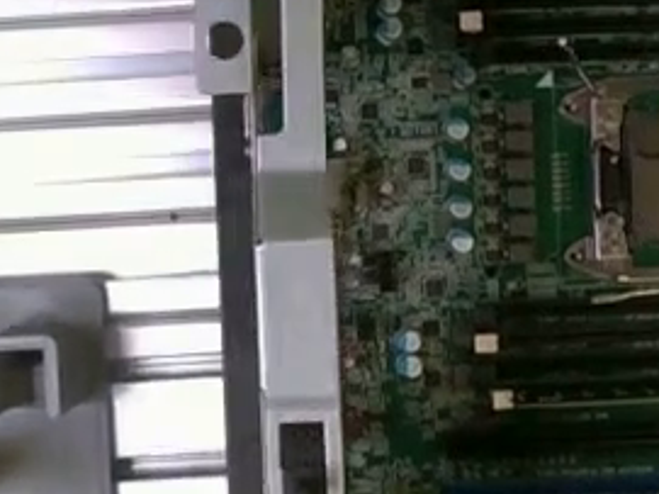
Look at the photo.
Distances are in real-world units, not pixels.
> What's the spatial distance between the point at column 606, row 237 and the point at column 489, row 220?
About 1.7 inches
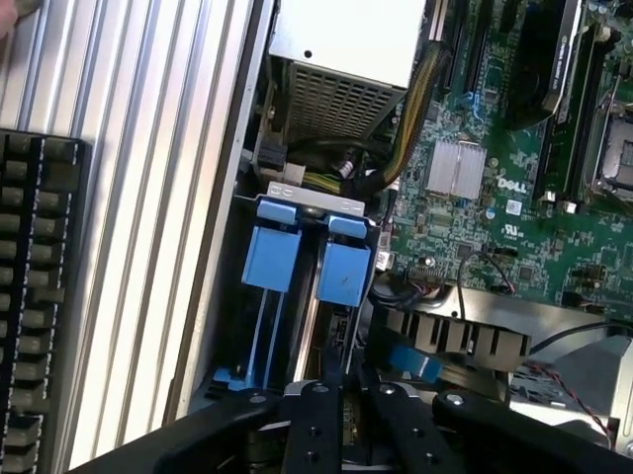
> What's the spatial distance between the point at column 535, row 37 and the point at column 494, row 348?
About 9.1 inches
